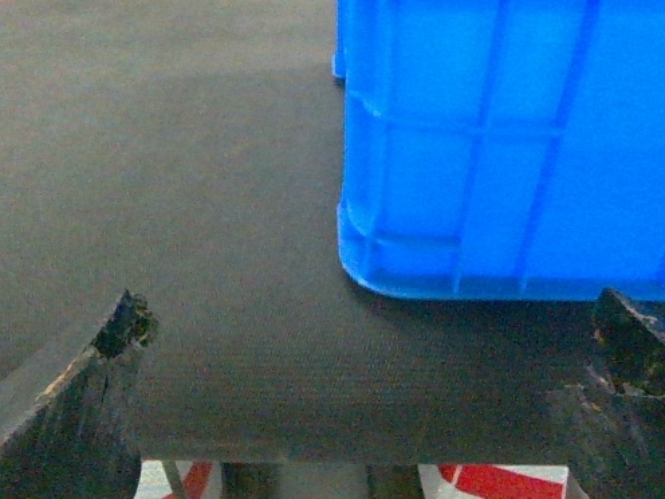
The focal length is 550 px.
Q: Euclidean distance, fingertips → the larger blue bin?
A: around 12.9 centimeters
